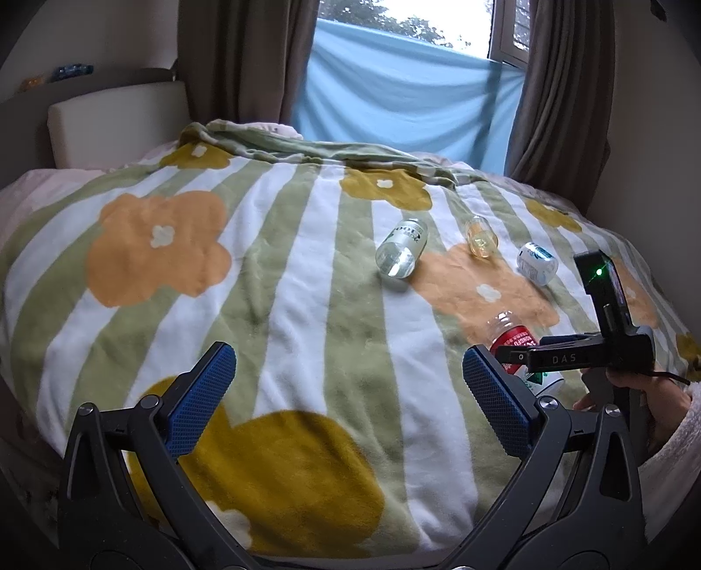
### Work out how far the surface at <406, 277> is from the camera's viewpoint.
The depth is 396mm.

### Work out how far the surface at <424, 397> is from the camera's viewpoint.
The depth is 233mm.

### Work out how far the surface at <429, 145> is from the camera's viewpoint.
The depth is 1138mm.

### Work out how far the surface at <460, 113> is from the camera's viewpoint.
The depth is 1037mm.

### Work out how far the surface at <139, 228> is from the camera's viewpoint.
The depth is 323mm.

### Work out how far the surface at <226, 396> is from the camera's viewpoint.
The depth is 205mm.

